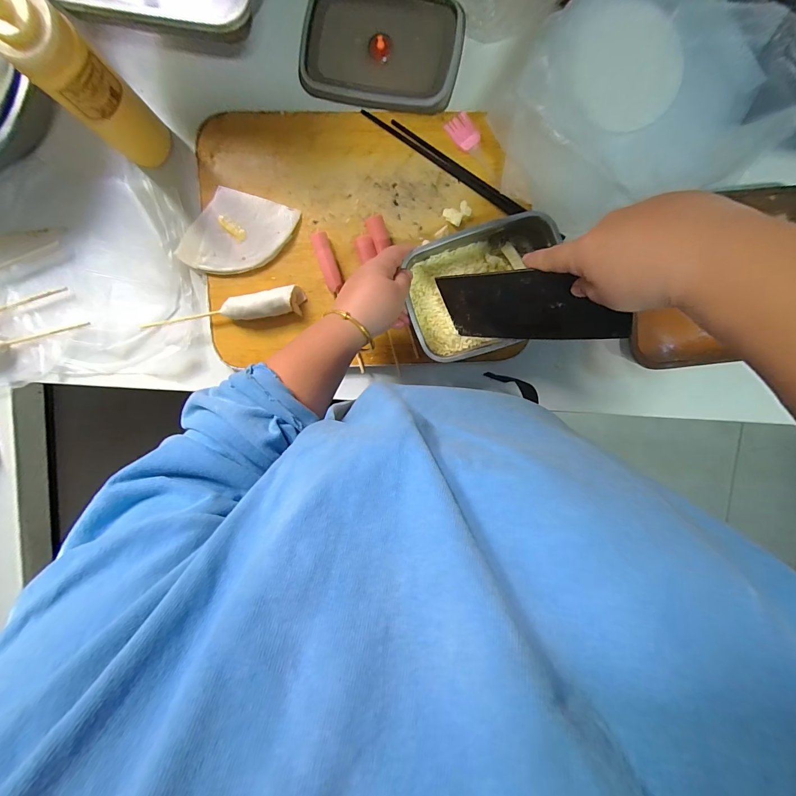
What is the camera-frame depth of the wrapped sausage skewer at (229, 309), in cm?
42.0
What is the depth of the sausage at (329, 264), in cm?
42.7
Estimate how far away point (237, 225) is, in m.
0.409
